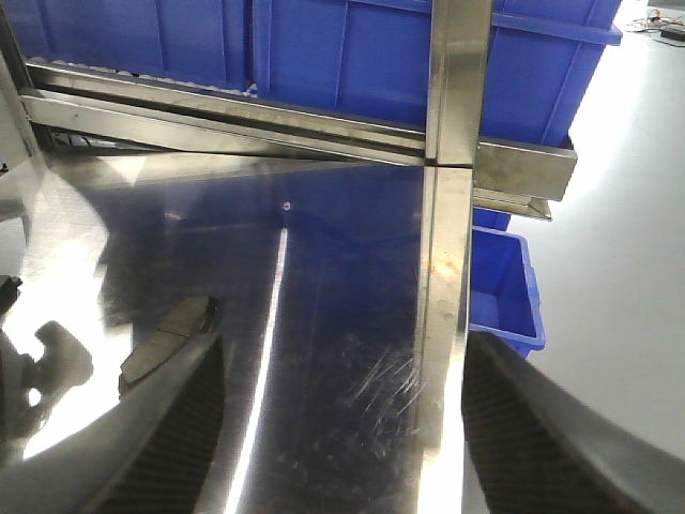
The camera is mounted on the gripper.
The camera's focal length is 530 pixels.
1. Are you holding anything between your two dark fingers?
No, nothing is between them.
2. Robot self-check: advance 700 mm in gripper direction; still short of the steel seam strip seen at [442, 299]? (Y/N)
N.
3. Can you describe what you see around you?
I'm looking over a shiny metal surface that reflects the blue items behind it, with my two dark, blurry fingers at the bottom of the view. Metal rails and a vertical metal post stand at the back, in front of large blue containers. A smaller blue bin is on the pale floor to the right, and a dark object lies on the left.
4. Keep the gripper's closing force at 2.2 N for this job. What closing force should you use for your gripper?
2.2 N
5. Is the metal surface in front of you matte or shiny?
Shiny
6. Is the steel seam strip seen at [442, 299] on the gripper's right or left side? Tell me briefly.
The steel seam strip seen at [442, 299] is positioned to the gripper's right.
